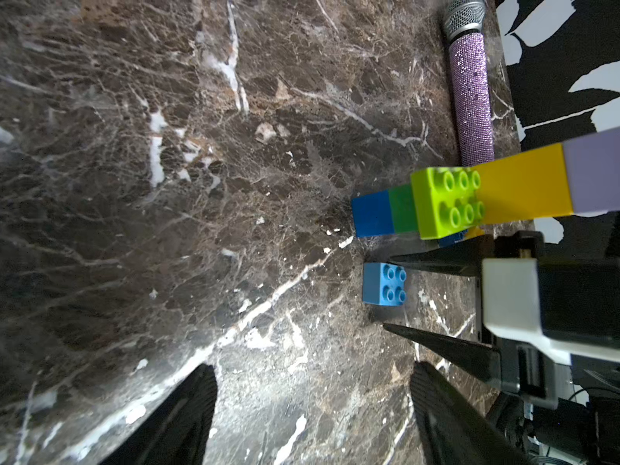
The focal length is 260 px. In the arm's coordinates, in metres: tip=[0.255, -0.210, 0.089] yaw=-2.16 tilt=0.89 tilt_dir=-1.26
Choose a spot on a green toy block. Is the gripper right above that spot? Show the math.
Green toy block: at (449, 209)
Going straight down, the gripper lands at: (232, 336)
Error right in the image ~ 0.066 m
Error up in the image ~ 0.063 m
Image right, in the arm's axes = (cos(yaw), sin(yaw)) = (cos(-2.16), sin(-2.16)) = (-0.556, -0.831)
Image up, in the arm's axes = (-sin(yaw), cos(yaw)) = (0.831, -0.556)
Move = error right * image right + error up * image up = 0.066 * (-0.556, -0.831) + 0.063 * (0.831, -0.556) = (0.016, -0.090) m
Target = tip + move = (0.255, -0.210) + (0.016, -0.090) = (0.271, -0.300) m
Distance to move = sqrt(0.016**2 + (-0.090)**2) = 0.091 m
Lined up (within 0.02 m)? 0.091 >= 0.02, so no
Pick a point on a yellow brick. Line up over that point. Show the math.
Yellow brick: at (524, 191)
Going straight down, the gripper lands at: (232, 336)
Error right in the image ~ 0.099 m
Error up in the image ~ 0.073 m
Image right, in the arm's axes = (cos(yaw), sin(yaw)) = (cos(-2.16), sin(-2.16)) = (-0.556, -0.831)
Image up, in the arm's axes = (-sin(yaw), cos(yaw)) = (0.831, -0.556)
Move = error right * image right + error up * image up = 0.099 * (-0.556, -0.831) + 0.073 * (0.831, -0.556) = (0.006, -0.123) m
Target = tip + move = (0.255, -0.210) + (0.006, -0.123) = (0.261, -0.333) m
Distance to move = sqrt(0.006**2 + (-0.123)**2) = 0.123 m
Lined up to begin with (within 0.02 m)? 0.123 >= 0.02, so no
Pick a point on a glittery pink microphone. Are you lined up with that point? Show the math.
Glittery pink microphone: at (475, 60)
Going straight down, the gripper lands at: (232, 336)
Error right in the image ~ 0.292 m
Error up in the image ~ 0.294 m
Image right, in the arm's axes = (cos(yaw), sin(yaw)) = (cos(-2.16), sin(-2.16)) = (-0.556, -0.831)
Image up, in the arm's axes = (-sin(yaw), cos(yaw)) = (0.831, -0.556)
Move = error right * image right + error up * image up = 0.292 * (-0.556, -0.831) + 0.294 * (0.831, -0.556) = (0.082, -0.406) m
Target = tip + move = (0.255, -0.210) + (0.082, -0.406) = (0.337, -0.616) m
Distance to move = sqrt(0.082**2 + (-0.406)**2) = 0.414 m
Lined up (within 0.02 m)? 0.414 >= 0.02, so no
